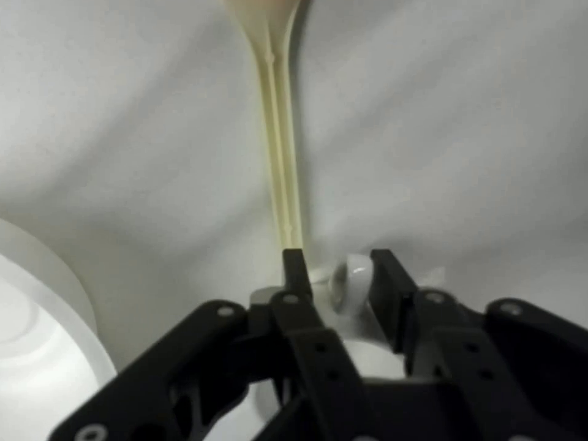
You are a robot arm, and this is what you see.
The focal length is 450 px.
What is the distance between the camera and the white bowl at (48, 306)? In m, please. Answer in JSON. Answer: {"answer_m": 0.130}
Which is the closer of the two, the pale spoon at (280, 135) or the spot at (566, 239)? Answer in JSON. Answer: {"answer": "pale spoon at (280, 135)"}
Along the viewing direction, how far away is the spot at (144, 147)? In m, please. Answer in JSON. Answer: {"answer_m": 0.165}
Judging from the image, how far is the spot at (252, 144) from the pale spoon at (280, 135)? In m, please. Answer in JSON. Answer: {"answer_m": 0.012}
